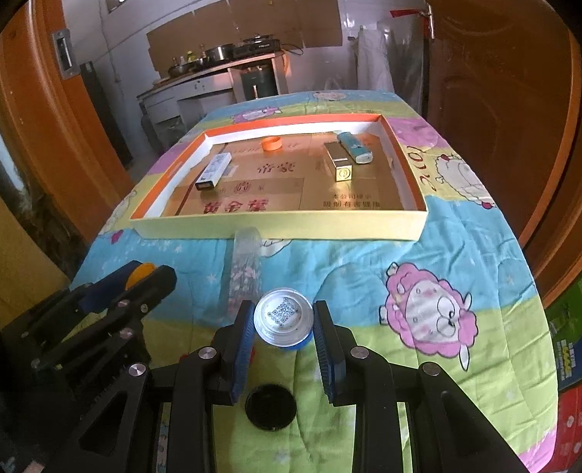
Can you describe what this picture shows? A black gripper is held over a table with a bright sheep-print cloth, where a shallow open box holds a few small objects and some round caps lie nearby, with pots on a stand in the background.
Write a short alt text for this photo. A black gripper reaches over a colourful sheep-patterned tablecloth with a shallow box of small items on it.
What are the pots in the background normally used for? Cooking food
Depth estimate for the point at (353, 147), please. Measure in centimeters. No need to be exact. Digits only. 28
